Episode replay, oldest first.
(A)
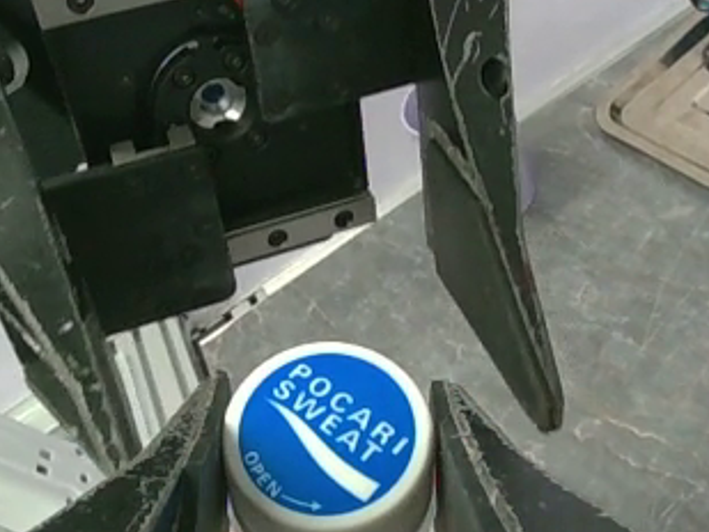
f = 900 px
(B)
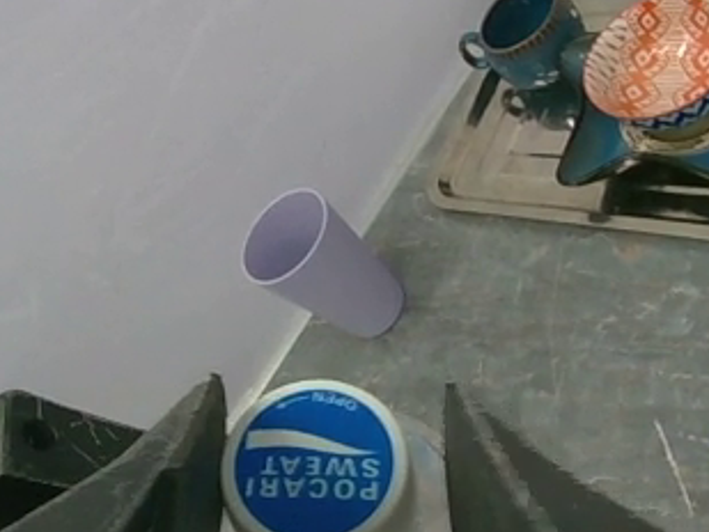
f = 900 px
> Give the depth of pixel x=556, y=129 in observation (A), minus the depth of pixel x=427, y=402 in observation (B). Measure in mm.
118
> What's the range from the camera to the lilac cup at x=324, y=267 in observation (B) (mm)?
691
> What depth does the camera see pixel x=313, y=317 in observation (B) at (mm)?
834
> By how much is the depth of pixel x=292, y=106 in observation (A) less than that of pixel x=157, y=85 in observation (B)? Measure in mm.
534
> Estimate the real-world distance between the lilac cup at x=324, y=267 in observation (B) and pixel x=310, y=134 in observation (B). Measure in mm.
216
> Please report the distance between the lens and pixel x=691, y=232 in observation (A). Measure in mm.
691
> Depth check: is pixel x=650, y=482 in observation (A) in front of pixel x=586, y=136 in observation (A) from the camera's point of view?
yes
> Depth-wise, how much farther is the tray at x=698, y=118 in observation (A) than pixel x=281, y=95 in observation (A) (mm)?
535
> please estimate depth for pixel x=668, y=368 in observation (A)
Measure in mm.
633
